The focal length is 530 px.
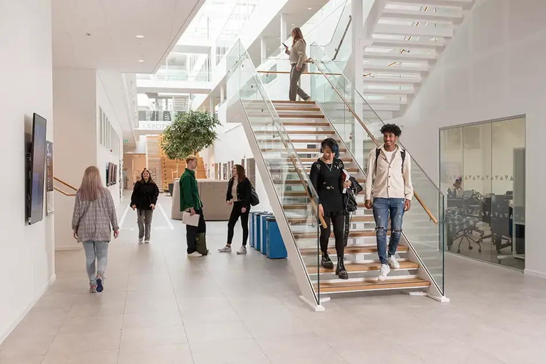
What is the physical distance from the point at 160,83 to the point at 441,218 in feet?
87.6

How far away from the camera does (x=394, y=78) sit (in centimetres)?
1136

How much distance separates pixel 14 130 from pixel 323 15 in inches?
505

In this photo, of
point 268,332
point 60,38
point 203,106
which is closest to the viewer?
point 268,332

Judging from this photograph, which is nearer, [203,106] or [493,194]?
[493,194]

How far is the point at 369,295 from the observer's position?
264 inches

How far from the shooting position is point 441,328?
17.4 ft

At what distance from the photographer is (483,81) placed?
928 centimetres

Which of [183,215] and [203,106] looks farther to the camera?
[203,106]

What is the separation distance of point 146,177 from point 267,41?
44.0ft

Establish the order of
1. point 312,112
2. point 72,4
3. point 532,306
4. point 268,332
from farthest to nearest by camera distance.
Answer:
point 312,112 → point 72,4 → point 532,306 → point 268,332

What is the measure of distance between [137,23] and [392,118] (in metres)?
6.21

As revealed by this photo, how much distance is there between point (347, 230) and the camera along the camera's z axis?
7.21 m

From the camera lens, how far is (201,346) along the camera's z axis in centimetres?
474

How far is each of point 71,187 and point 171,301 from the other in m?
5.35

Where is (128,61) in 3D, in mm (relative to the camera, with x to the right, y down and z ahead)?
(-3093, -2578, 11344)

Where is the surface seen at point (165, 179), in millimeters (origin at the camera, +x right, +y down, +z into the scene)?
(-8435, -227, 41906)

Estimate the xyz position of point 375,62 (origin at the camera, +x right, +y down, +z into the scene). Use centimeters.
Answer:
(223, -260, 1155)

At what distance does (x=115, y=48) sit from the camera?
10.1m

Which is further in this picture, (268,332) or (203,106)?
(203,106)

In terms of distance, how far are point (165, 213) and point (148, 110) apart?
20.3 metres

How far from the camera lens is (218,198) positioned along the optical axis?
55.6 ft

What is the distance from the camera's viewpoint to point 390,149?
6648 mm
